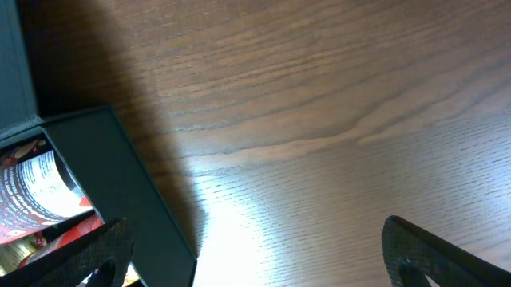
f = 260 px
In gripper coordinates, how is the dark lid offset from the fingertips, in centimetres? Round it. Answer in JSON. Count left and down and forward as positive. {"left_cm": 14, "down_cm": -2, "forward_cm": 7}
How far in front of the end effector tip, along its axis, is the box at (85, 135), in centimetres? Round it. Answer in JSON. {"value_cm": 10}
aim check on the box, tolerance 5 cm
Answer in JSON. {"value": false}
